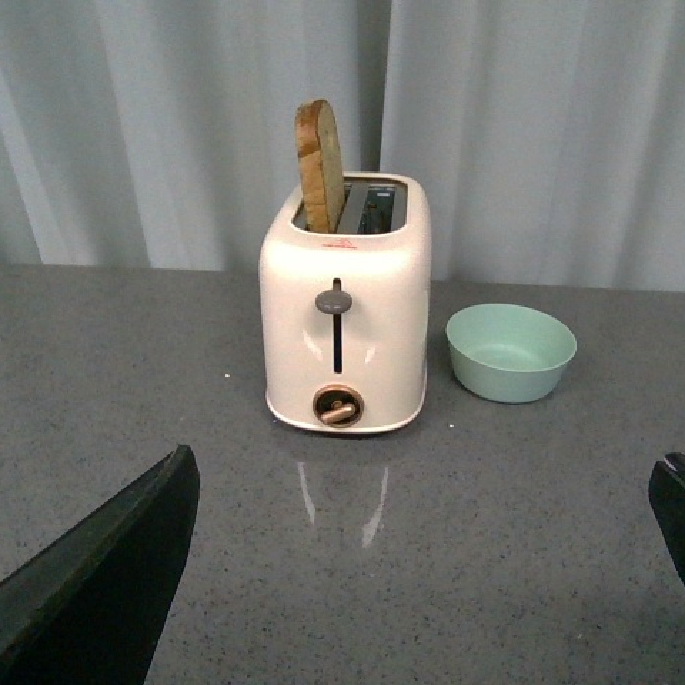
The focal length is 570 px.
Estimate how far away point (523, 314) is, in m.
0.580
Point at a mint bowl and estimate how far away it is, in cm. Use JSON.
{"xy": [510, 350], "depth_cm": 58.4}
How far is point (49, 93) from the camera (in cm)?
63.8
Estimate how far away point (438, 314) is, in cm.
67.1
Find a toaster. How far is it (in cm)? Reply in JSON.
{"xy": [346, 293], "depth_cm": 37.9}
